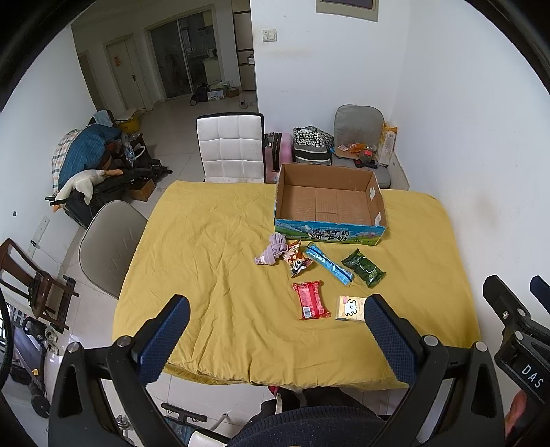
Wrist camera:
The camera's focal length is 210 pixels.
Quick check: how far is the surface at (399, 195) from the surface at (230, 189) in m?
0.687m

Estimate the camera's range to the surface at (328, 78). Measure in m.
1.086m

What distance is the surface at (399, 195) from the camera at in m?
0.746m

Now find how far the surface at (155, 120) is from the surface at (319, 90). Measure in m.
3.020m

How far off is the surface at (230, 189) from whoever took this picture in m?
0.801m

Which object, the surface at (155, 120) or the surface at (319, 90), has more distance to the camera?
the surface at (155, 120)

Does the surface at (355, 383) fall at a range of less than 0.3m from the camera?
no

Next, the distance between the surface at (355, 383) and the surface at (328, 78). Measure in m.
1.555m

